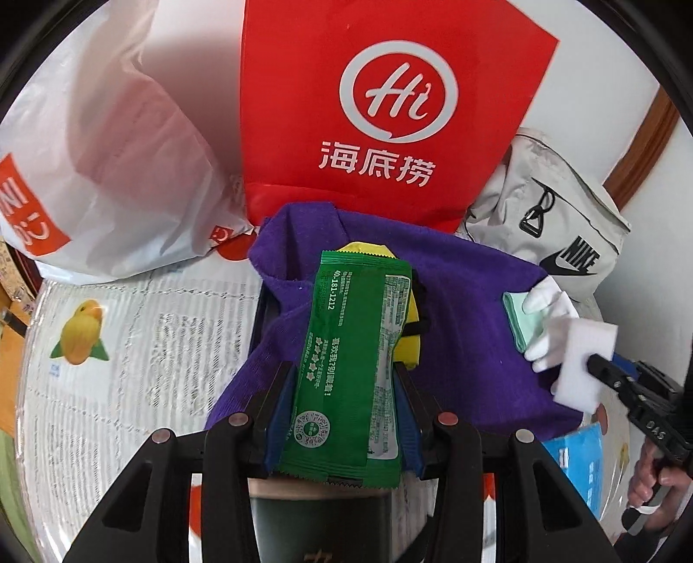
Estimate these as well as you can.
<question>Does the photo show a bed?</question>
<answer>Nope.</answer>
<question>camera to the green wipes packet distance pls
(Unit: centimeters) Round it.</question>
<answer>12 centimetres.</answer>
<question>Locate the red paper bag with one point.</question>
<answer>(390, 108)</answer>
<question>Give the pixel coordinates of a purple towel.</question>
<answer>(468, 295)</answer>
